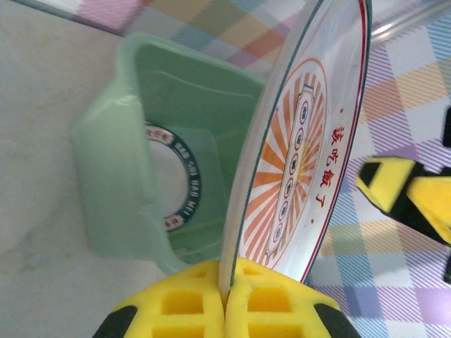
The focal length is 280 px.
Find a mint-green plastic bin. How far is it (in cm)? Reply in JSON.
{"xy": [170, 86], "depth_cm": 38.4}
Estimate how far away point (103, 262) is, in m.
0.38
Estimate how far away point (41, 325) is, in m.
0.32
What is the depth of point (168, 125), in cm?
53.1
